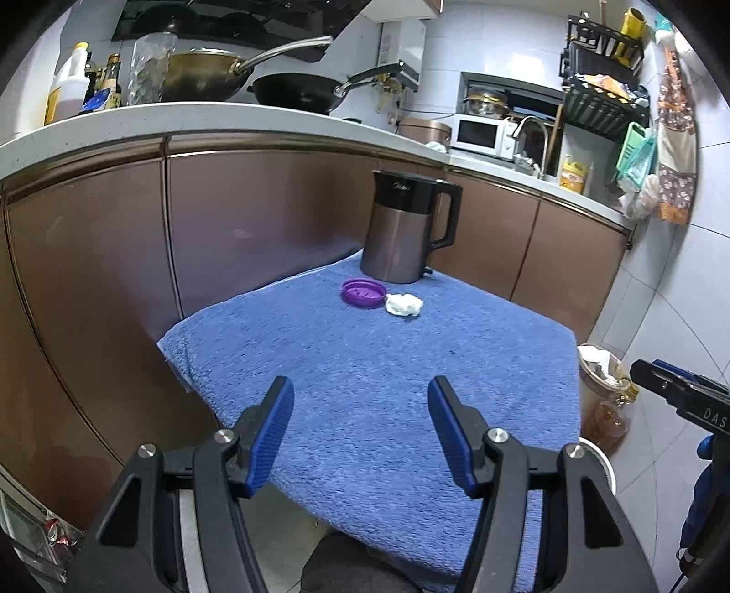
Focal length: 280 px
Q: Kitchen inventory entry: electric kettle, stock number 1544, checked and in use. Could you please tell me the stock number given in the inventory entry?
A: 1544
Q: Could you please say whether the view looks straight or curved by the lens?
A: The view looks curved, with the counter edge bending as in a wide-angle lens.
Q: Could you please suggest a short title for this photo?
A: Robot gripper in a kitchen
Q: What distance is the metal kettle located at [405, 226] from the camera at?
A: 570mm
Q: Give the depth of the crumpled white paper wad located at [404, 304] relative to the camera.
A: 490mm
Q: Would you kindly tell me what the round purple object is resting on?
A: It is resting on the blue cloth covering the table.
